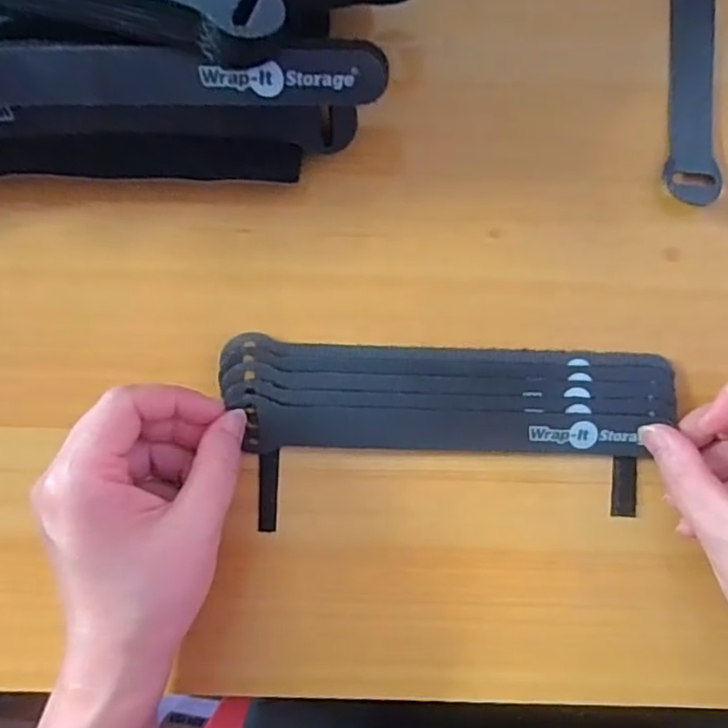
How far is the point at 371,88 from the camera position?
264 mm

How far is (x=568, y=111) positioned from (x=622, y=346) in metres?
0.110

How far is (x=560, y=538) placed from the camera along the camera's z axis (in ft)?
0.930

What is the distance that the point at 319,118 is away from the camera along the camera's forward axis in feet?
0.932

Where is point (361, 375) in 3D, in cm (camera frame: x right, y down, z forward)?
(0.1, 0.7, 29.6)

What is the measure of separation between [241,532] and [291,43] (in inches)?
8.03

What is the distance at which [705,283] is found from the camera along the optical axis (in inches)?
11.16

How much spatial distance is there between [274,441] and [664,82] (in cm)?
24.3

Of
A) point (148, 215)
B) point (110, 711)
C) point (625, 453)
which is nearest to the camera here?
point (110, 711)

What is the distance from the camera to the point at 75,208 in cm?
32.1

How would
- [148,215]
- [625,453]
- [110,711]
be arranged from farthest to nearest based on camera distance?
[148,215] > [625,453] > [110,711]

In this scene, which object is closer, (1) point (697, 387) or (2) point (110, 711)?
(2) point (110, 711)

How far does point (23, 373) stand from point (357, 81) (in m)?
0.202

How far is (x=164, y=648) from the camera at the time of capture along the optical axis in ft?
0.828

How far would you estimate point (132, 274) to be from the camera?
31.8cm

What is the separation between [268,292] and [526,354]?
121mm

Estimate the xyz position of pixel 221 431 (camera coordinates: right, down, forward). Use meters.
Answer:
(-0.059, 0.030, 0.283)

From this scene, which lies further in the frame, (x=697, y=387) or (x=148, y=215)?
(x=148, y=215)

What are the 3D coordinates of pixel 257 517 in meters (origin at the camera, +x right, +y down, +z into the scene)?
(-0.047, 0.072, 0.300)

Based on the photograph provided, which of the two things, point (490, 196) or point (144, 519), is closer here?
point (144, 519)

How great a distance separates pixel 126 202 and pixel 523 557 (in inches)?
9.70

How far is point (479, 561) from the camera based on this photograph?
0.955 ft

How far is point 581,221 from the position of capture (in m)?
0.291
